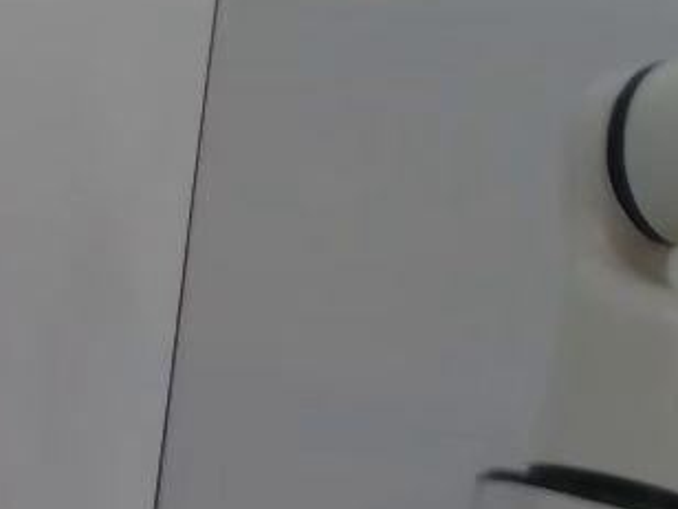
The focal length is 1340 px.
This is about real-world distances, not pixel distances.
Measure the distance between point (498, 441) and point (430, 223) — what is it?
0.541 ft

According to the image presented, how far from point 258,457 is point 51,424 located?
0.196 meters

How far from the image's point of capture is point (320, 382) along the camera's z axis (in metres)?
0.992

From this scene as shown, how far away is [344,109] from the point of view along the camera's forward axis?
101.6 cm

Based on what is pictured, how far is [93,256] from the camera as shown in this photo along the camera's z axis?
883 millimetres

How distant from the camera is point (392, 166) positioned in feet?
3.289

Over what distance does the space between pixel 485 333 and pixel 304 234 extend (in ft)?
0.506

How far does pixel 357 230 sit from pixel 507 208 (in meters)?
0.112

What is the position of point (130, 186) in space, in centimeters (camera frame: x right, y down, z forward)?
(-14.5, -4.8, 92.9)

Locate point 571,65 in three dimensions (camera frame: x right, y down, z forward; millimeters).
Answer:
(169, -139, 986)

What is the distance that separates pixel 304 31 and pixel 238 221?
0.510 feet

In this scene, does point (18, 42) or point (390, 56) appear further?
point (390, 56)

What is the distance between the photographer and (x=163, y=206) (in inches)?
38.63

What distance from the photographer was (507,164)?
985 millimetres

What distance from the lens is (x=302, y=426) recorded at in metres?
0.990

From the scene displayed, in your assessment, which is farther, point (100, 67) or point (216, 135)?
point (216, 135)

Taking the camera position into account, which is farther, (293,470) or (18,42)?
(293,470)

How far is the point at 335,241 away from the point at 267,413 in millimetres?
138

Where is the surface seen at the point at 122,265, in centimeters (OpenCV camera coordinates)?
(-15.0, 0.8, 92.2)

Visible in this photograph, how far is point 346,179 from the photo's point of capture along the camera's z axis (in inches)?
39.70

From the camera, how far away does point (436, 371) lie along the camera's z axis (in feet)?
3.195
